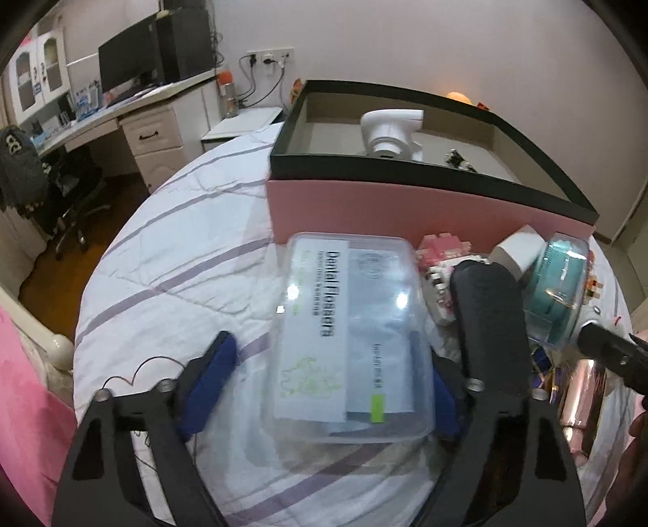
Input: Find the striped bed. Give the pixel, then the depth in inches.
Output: 170,259, 5.5 inches
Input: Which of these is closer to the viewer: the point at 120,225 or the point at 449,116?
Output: The point at 449,116 is closer to the camera.
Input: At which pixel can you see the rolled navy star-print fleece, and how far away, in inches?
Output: I can't tell, because I don't see any rolled navy star-print fleece.
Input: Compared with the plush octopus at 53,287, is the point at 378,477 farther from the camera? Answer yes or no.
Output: I can't tell, because I don't see any plush octopus.
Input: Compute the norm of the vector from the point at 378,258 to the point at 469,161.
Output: roughly 9.4 inches
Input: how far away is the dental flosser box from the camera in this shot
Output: It's about 3.3 inches away.
